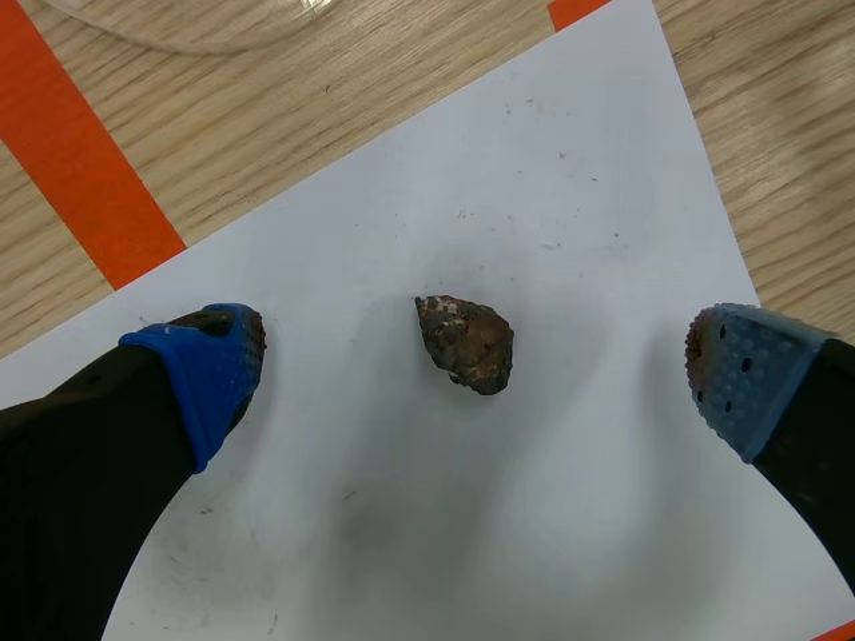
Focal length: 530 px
Looking through the camera, how would the mineral located at (464, 342) have to move, left/right, up/down and forward/back, to end up at the white paper located at (561, 187)? Use centimeters. No need to be exact. Use signs: + is left and down and forward. Return JSON.
Answer: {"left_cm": -2, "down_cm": -4, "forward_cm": 2}
In this gripper camera view, is the mineral narrow enough to fit between fingers that open to 5 cm? Return JSON.
Answer: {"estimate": true}
